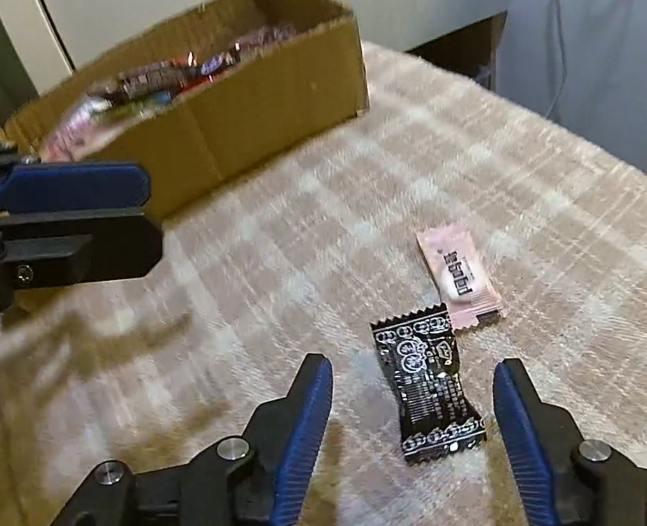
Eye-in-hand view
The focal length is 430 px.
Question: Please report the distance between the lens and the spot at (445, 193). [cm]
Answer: Maybe 19.5 cm.

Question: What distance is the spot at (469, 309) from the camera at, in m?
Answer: Roughly 0.154 m.

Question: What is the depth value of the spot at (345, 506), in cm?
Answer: Close to 12.7 cm.

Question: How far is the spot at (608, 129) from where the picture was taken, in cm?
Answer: 55.1 cm from the camera.

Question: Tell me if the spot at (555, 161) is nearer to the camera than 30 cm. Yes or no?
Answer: yes

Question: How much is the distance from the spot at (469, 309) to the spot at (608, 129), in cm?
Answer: They're about 60.6 cm apart.

